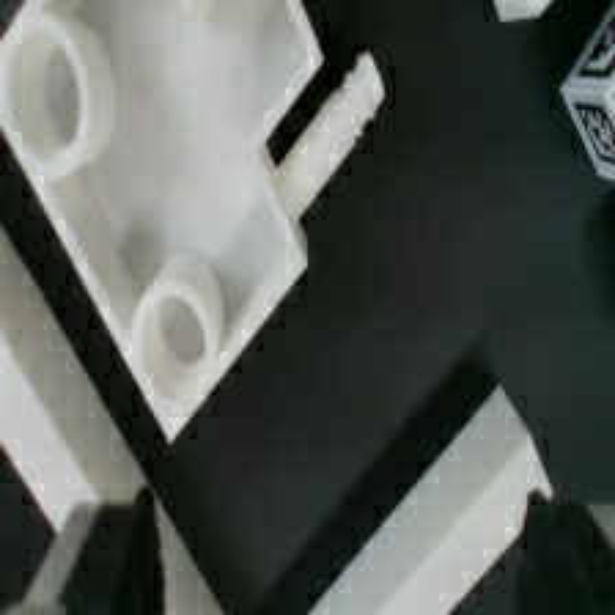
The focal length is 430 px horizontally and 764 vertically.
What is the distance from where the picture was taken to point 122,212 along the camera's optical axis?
189mm

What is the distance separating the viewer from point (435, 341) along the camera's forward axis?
0.206 metres

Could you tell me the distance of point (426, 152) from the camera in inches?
7.54

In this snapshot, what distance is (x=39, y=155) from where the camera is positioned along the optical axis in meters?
0.161

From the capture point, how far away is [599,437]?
21.7 centimetres

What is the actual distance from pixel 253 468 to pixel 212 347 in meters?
0.056

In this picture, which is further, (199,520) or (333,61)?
(199,520)

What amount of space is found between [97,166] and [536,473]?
20.1 centimetres

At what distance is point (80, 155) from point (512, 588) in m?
0.234

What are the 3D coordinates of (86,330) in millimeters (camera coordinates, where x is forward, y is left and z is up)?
(200, 104, -7)

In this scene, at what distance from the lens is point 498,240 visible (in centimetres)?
19.9

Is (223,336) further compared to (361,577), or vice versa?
(361,577)

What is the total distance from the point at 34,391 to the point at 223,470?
0.083 metres

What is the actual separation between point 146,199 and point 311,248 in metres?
0.073

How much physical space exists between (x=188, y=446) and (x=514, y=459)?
0.148m

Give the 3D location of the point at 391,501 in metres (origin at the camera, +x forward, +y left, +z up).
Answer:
(0.219, -0.040, -0.056)

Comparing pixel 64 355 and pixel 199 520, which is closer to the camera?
pixel 64 355

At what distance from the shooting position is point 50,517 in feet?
0.598

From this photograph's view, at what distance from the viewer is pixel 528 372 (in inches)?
8.28

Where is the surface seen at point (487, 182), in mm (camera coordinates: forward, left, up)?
(195, -78, 30)

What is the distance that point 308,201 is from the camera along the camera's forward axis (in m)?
0.176
